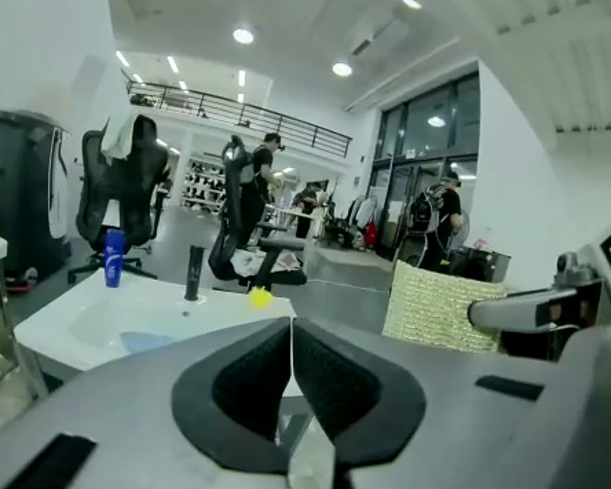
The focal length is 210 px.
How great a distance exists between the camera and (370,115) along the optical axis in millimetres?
5542

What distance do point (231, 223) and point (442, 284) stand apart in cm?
102.0

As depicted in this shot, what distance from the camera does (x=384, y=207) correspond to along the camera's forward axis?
5190mm

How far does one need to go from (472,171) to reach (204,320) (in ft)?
15.045

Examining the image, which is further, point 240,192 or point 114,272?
point 240,192

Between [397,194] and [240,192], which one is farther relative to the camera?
[397,194]

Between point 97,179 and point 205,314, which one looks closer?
point 205,314

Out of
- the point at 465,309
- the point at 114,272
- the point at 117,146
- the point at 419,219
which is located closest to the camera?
the point at 465,309

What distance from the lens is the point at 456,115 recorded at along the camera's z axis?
343.3 centimetres

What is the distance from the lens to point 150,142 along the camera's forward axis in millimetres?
917

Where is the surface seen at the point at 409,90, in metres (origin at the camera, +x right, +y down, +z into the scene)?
(2.692, -3.748, 4.094)

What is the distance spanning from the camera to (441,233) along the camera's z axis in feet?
6.990

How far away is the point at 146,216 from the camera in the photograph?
112.5cm

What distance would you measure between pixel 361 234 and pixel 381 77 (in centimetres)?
430.7

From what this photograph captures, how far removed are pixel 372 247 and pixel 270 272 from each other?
4590 mm

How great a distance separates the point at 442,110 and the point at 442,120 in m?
0.271

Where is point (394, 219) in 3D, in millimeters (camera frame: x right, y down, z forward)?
(2170, -573, 4877)

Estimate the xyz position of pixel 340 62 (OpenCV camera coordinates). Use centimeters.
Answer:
(101.2, -464.5, 416.9)

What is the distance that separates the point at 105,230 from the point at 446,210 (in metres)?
2.904

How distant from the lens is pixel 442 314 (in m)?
0.187

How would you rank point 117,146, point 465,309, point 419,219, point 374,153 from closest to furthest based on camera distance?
point 465,309, point 117,146, point 419,219, point 374,153

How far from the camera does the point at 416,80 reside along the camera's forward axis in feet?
12.594

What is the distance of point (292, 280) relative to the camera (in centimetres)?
117.2
